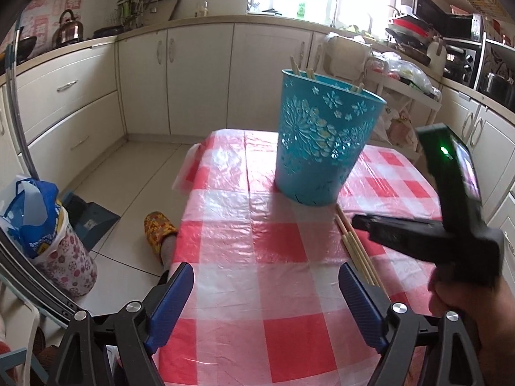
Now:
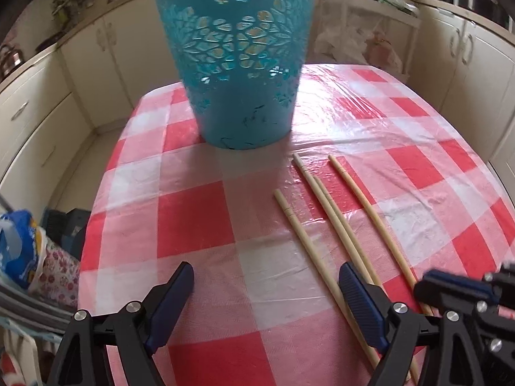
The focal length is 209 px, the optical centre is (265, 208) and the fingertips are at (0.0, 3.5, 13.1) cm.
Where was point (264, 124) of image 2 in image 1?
[327, 192]
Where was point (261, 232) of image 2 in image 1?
[322, 258]
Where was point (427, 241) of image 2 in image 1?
[414, 279]
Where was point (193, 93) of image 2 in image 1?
[290, 159]
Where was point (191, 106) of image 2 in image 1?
[282, 165]
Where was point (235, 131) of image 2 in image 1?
[308, 192]
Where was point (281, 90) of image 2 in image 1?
[344, 174]
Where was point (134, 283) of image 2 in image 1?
[236, 277]
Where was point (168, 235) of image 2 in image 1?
[263, 250]
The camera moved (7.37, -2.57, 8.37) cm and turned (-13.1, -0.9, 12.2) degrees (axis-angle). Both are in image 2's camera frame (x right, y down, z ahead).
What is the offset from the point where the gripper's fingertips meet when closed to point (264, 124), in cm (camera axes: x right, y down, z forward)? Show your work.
In image 1: (327, 192)
Lens distortion: small
With the camera's turn undone = (327, 192) rotated by (13.1, 0.9, -12.2) degrees = (324, 128)
Shift in x = 324 - 264 = 60 px
Pixels from centre = 324 - 265 = 59 px
Depth = (focal length * move right - pixels from centre * move ahead) / shift = (209 * 7.37 - 59 * 8.37) / 60 = (1540.33 - 493.83) / 60 = 1046.5 / 60 = 17.4 cm
Right of the camera: about -0.1 cm
Down from the camera: about -7.5 cm
Offset = (right, down, depth) - fingertips = (-0.1, -7.5, 17.4) - (0.0, 3.5, 13.1) = (-0.1, -11.0, 4.3) cm
Is that point where the fingertips would close? no
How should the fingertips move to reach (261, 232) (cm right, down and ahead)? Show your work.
In image 1: (322, 258)
Lens distortion: too large to triangulate
Depth by eye: about 13.7 cm
Right of the camera = (x - centre x) * depth / focal length = (261 - 265) * 13.7 / 209 = -0.3 cm
Down from the camera = (y - centre y) * depth / focal length = (232 - 208) * 13.7 / 209 = 1.6 cm
Offset = (right, down, depth) - fingertips = (-0.3, 1.6, 13.7) - (0.0, 3.5, 13.1) = (-0.3, -1.9, 0.6) cm
Is that point where the fingertips would close? maybe
